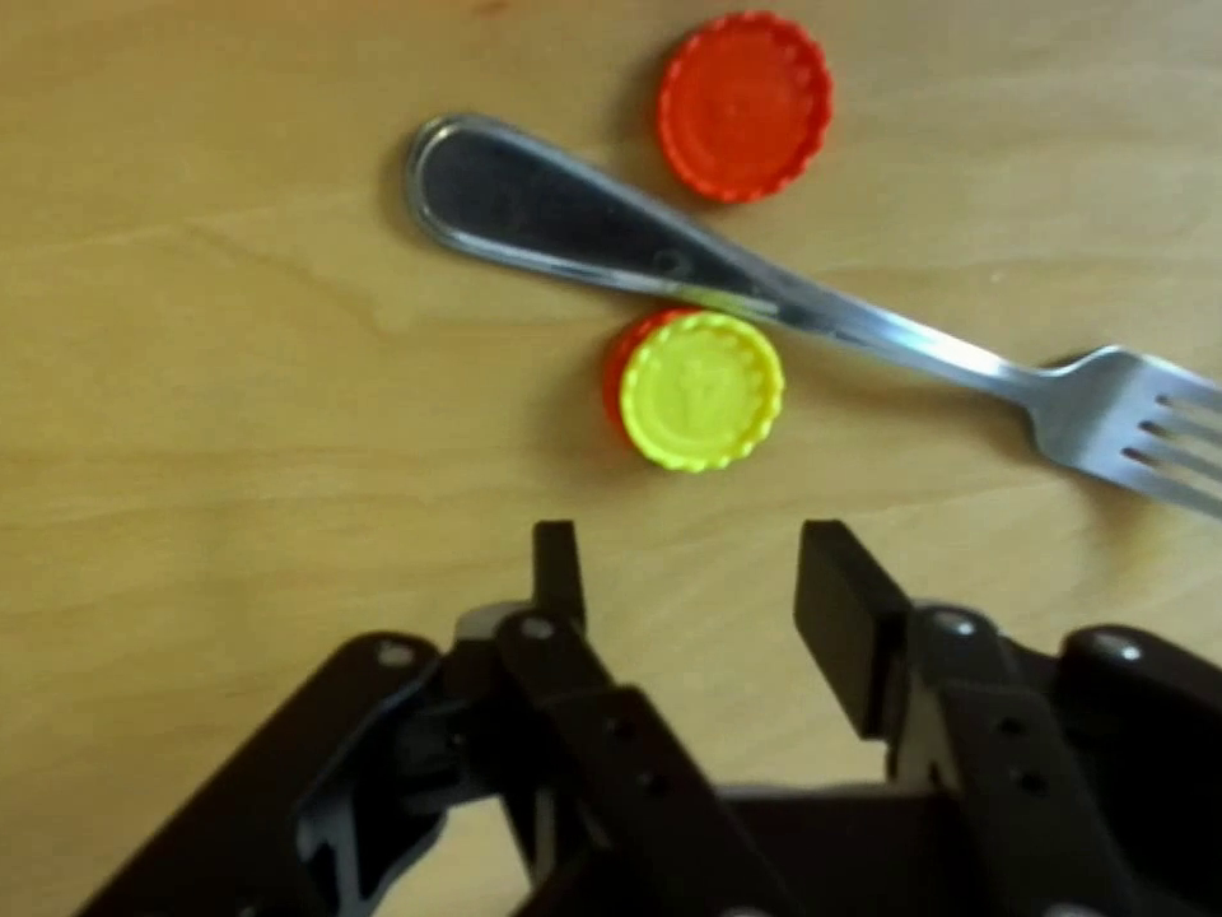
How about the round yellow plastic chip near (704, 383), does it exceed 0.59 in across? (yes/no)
yes
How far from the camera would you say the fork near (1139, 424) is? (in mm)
201 mm
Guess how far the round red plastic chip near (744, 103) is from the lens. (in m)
0.168 m
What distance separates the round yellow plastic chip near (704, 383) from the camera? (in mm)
184 mm
